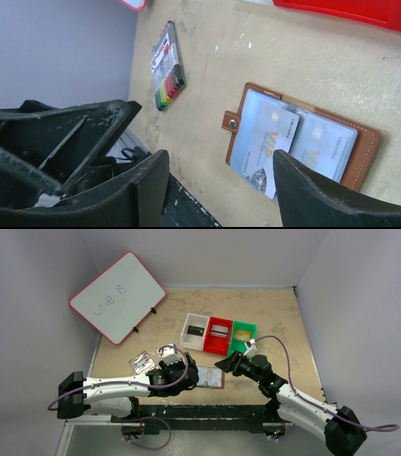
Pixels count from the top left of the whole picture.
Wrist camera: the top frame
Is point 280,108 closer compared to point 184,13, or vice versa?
point 280,108

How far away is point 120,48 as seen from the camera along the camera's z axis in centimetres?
73.7

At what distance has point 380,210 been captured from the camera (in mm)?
56

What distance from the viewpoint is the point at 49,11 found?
25.60 inches

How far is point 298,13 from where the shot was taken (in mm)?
241

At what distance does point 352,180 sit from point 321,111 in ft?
0.197

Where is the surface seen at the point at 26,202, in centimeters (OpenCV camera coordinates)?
(-15.1, 7.8, 23.0)

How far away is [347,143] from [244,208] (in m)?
0.153

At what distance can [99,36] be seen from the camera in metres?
0.707

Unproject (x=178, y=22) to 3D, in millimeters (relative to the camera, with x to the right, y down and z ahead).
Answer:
(-38, -163, 472)

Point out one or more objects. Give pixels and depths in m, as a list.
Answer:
- card holder (365, 149): 0.170 m

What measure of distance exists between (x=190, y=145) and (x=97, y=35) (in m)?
0.464

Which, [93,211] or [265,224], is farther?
[265,224]

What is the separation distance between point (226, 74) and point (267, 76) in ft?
0.245

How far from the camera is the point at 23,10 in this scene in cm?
62.9

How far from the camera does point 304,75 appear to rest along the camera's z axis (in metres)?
0.230

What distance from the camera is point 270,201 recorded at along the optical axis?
257 mm

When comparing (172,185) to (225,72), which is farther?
(172,185)
